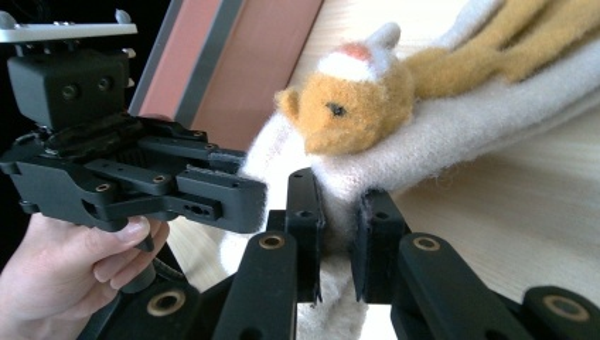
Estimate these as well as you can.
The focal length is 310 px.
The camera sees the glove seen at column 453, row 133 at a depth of 9.3 centimeters.
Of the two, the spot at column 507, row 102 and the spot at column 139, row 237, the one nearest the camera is the spot at column 507, row 102.
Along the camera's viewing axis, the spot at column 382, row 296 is 7.8 centimeters out.
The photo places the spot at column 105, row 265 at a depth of 17.5 centimeters.
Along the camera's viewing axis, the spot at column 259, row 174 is 13.0 centimeters out.
